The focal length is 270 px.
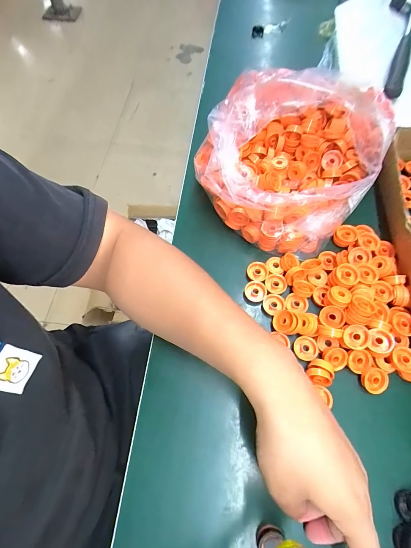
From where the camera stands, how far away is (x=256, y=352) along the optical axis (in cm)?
21.9

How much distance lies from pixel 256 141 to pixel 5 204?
0.32 meters

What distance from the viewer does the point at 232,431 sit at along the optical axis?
10.79 inches

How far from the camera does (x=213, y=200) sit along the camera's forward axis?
0.35 meters

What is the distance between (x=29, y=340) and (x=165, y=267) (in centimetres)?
13.9

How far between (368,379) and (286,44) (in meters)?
0.66

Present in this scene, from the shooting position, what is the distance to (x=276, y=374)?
212mm

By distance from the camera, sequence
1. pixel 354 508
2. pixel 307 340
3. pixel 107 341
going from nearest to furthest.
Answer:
pixel 354 508, pixel 307 340, pixel 107 341

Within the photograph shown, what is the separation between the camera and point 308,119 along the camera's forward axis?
378 mm

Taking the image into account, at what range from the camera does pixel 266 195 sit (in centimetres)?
28.1

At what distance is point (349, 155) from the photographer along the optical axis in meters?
0.37

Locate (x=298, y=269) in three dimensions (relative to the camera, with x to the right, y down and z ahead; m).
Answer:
(0.110, -0.005, 0.321)

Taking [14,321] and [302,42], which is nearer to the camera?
[14,321]

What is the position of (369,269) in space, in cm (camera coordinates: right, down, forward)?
(19.0, -0.6, 31.5)

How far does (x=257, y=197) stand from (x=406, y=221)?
0.17 m

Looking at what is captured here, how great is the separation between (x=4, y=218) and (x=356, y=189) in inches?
12.78

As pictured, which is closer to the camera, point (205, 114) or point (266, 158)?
point (266, 158)

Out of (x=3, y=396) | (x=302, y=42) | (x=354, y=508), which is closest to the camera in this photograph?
(x=354, y=508)

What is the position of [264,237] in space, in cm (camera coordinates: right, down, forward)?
(7.1, -4.5, 33.1)

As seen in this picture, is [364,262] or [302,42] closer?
[364,262]

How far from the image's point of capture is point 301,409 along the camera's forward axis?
20.0 cm

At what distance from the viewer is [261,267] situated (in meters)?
0.34

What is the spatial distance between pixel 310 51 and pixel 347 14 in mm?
83
